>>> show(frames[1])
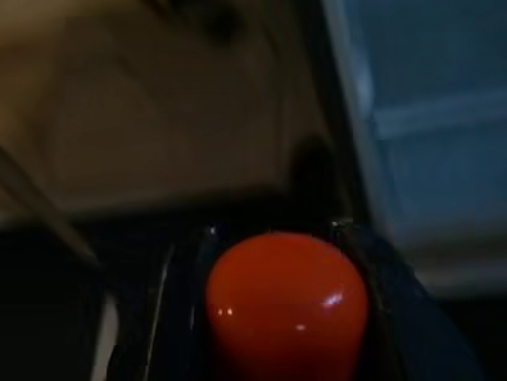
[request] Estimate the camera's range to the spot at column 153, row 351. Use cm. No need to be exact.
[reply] 7 centimetres.
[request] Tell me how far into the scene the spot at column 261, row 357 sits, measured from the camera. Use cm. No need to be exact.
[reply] 7 centimetres.
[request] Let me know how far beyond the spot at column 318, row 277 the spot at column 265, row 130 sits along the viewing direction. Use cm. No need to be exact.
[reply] 84 centimetres.
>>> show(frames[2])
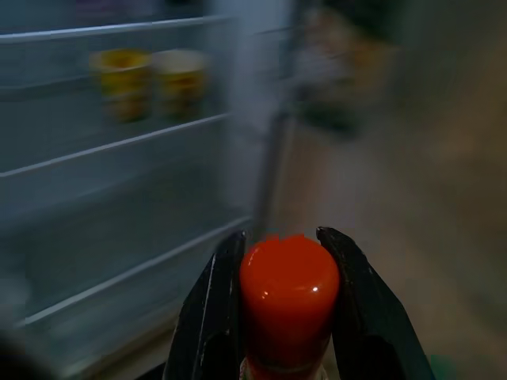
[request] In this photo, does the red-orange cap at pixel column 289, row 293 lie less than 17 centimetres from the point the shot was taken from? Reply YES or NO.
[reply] YES.
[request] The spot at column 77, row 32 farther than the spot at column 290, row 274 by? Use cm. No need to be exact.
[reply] 32 centimetres.
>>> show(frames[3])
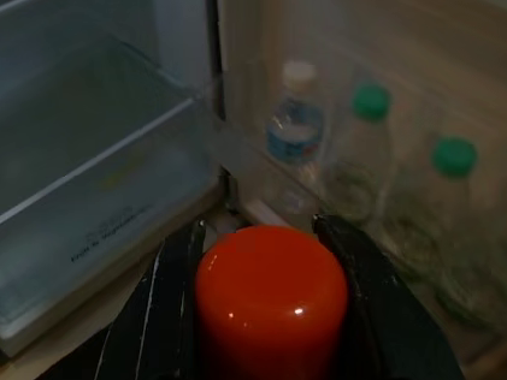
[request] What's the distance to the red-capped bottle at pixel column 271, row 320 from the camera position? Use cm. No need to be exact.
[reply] 7 centimetres.
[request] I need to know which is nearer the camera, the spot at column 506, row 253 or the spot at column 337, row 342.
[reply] The spot at column 337, row 342.
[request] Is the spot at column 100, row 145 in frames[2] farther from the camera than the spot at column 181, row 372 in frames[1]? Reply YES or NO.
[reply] YES.
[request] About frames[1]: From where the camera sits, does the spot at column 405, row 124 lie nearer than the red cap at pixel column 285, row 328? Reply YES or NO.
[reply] NO.
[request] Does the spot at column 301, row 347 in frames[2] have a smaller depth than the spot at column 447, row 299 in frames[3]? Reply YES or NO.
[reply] YES.
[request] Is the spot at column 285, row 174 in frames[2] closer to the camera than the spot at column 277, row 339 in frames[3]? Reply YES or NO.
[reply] NO.
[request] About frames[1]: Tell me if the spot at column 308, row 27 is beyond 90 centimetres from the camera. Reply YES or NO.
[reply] NO.
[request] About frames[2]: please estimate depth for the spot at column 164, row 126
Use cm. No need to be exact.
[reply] 54 centimetres.
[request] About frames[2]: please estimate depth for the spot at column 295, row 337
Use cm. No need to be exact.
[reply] 7 centimetres.
